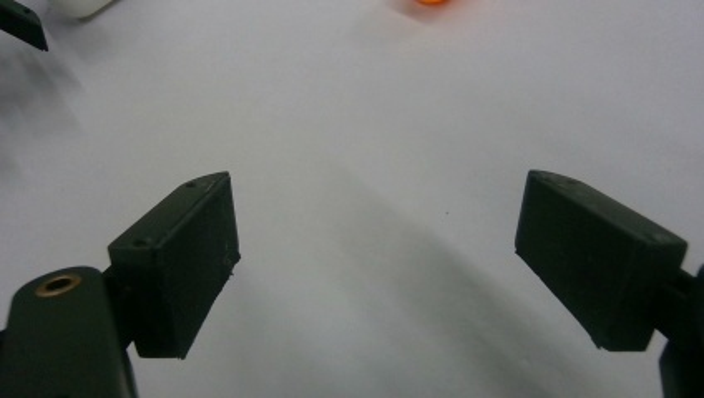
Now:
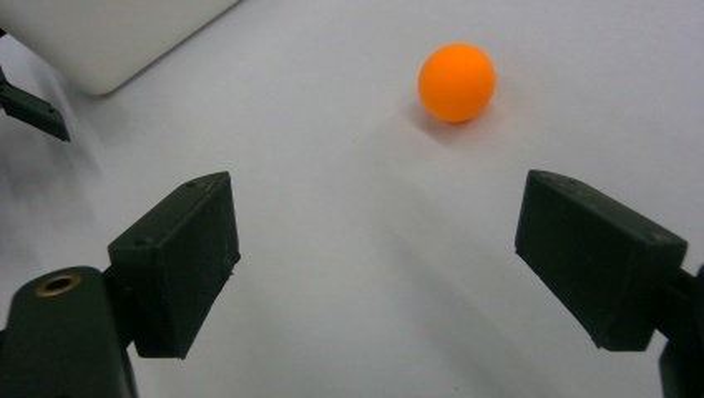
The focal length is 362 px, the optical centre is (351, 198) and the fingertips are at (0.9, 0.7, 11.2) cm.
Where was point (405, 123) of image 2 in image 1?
[389, 11]
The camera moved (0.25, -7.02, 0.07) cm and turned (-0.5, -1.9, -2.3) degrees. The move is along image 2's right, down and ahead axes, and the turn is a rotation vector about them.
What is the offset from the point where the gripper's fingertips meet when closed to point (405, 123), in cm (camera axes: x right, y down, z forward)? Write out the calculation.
In image 1: (389, 11)
Lens distortion: small
Corrected for the turn = (389, 11) rotated by (0.5, 1.9, 2.3) degrees = (409, 8)
Shift in y = 8 - 123 = -115 px
Pixels from centre = 8 - 198 = -190 px
Depth = (focal length * move down - pixels from centre * move ahead) / shift = (362 * (-7.02) - (-190) * 0.07) / (-115) = (-2541.24 - (-13.3)) / (-115) = -2527.94 / (-115) = 22.0 cm
Right of the camera = (x - centre x) * depth / focal length = (405 - 351) * 22.0 / 362 = 3.3 cm
Down from the camera = (y - centre y) * depth / focal length = (123 - 198) * 22.0 / 362 = -4.6 cm
Offset = (right, down, depth) - fingertips = (3.3, -4.6, 22.0) - (0.9, 0.7, 11.2) = (2.4, -5.3, 10.8) cm
Is that point where the fingertips would close? no
